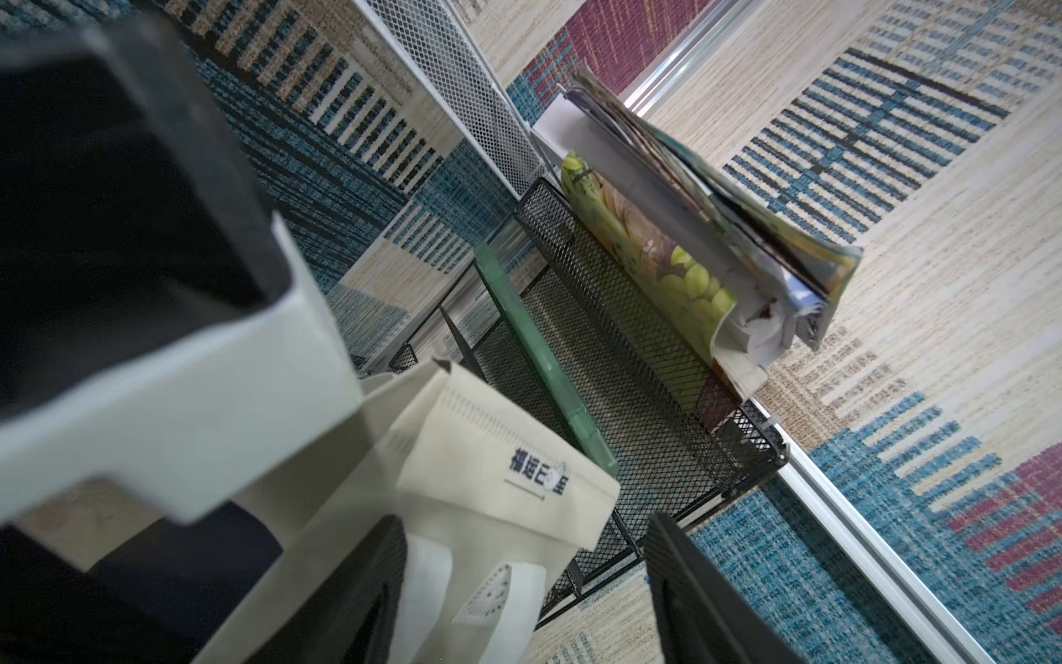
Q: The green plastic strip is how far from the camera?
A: Approximately 12.2 inches.
